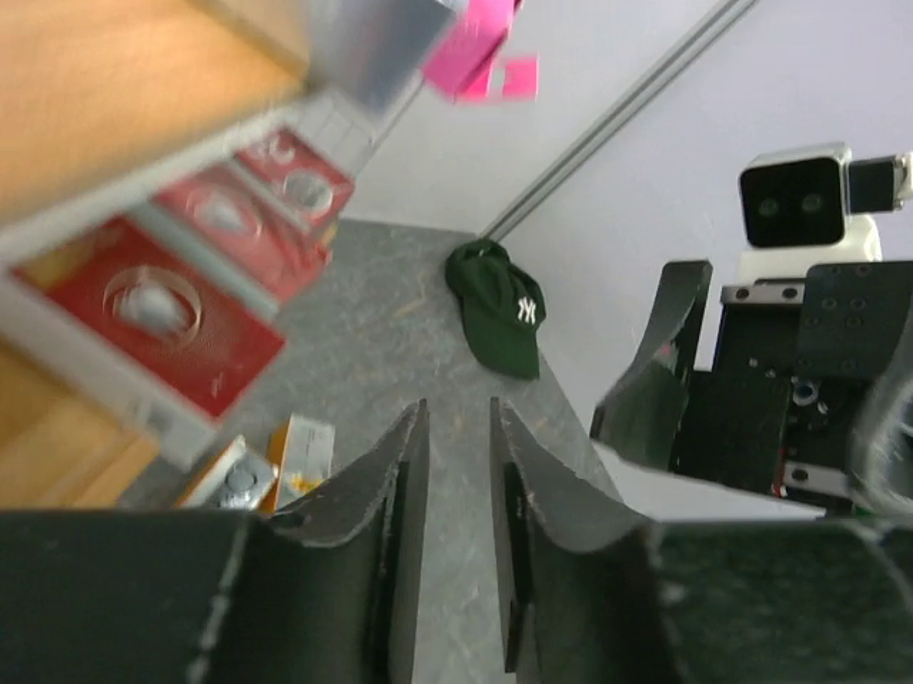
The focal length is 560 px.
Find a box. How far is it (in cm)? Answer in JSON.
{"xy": [129, 324], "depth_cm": 20.8}
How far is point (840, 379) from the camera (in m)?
0.222
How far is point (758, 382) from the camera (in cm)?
24.1
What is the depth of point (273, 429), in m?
0.550
